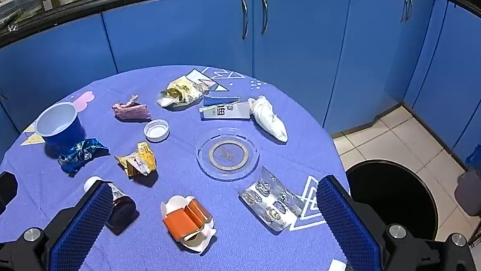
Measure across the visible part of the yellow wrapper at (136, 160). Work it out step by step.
Real span ~ 3.2 cm
Endpoints: (132, 152), (144, 175)
Apparent span = sqrt((144 - 132)**2 + (175 - 152)**2) = 26 px
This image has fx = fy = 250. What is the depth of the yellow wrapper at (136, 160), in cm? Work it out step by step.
Depth = focal length * real span / apparent span = 250 * 3.2 / 26 = 30.8 cm
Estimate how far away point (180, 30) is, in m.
0.58
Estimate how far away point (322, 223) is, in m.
0.26
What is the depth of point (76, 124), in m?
0.36
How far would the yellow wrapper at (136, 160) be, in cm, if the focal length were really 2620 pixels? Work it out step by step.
Depth = focal length * real span / apparent span = 2620 * 3.2 / 26 = 322.5 cm
